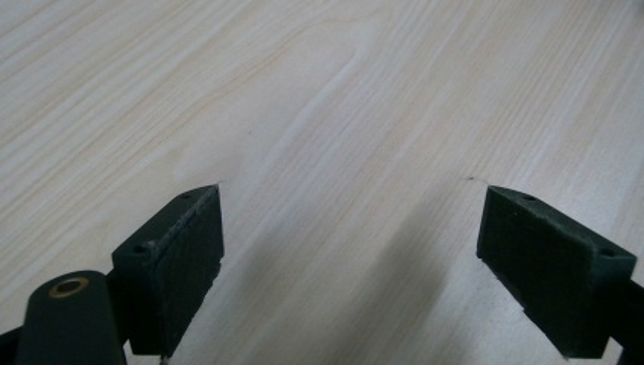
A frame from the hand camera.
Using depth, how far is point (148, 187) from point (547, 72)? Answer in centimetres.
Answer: 17.9
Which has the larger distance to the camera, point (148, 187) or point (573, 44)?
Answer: point (573, 44)
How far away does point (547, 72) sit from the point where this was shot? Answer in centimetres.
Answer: 14.8
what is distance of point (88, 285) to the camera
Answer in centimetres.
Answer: 6.0
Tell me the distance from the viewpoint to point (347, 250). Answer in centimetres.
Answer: 12.0
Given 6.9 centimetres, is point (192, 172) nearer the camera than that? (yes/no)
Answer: no
